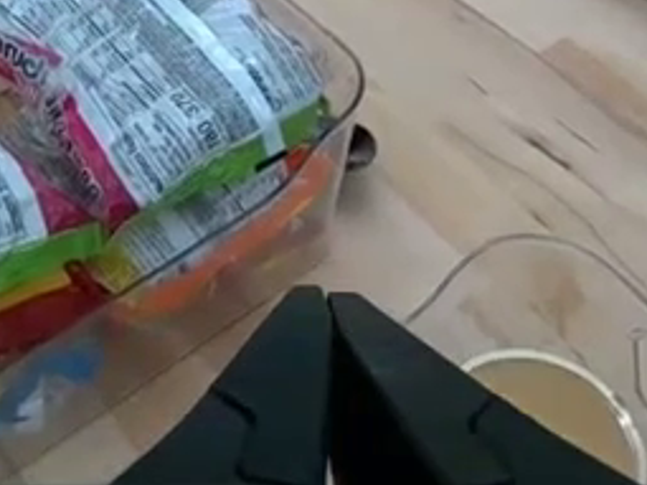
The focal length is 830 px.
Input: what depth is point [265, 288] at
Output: 38.7 centimeters
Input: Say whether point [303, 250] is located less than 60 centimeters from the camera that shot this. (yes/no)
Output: Yes
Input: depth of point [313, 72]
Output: 31.7 centimeters
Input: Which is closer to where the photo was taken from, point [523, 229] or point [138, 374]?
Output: Point [138, 374]
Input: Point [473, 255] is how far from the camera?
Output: 40.4 centimeters
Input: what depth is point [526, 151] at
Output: 44.1 centimeters
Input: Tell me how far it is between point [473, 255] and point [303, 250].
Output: 8.6 centimeters
